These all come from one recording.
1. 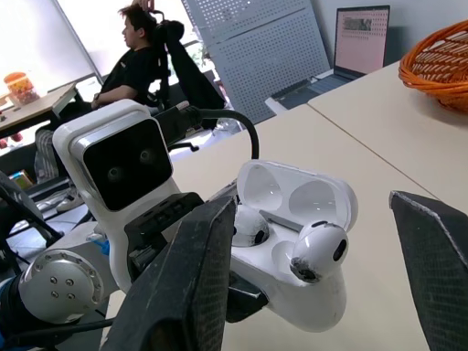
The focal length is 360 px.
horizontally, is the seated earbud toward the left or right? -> Right.
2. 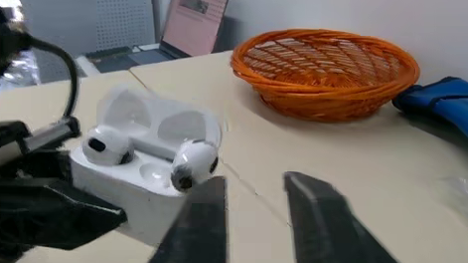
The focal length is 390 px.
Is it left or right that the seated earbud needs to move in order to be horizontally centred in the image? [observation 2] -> Right.
